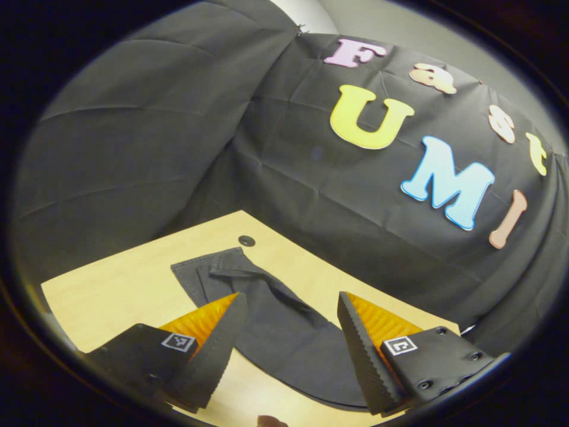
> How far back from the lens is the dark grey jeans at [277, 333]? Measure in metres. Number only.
0.315
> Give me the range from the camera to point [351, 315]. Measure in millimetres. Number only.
97
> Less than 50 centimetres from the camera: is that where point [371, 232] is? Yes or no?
No.
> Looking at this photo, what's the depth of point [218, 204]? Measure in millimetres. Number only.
1217
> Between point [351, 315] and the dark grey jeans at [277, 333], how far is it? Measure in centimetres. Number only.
30.4
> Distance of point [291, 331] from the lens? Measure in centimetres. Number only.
32.8
